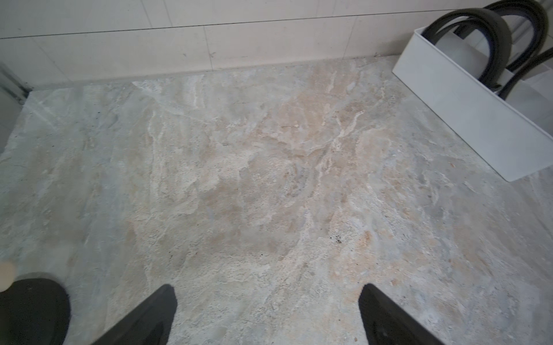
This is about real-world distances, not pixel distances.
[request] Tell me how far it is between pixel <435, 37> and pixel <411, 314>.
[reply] ~0.459 m
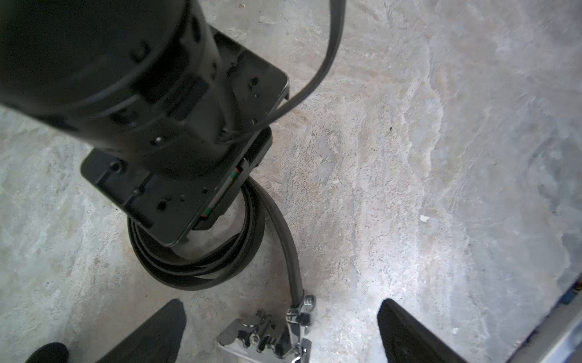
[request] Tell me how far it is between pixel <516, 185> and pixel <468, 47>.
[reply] ~0.129 m
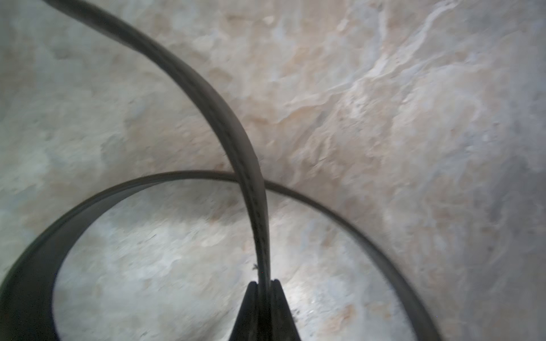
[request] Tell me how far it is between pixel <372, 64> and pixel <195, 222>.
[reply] ~0.169 m
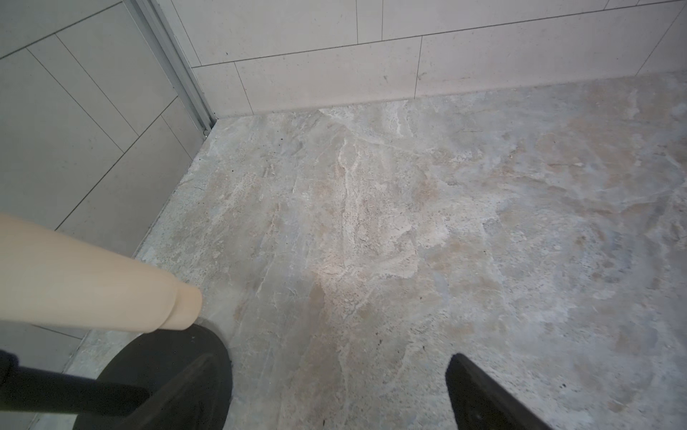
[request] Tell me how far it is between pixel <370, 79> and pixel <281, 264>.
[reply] ~0.342 m
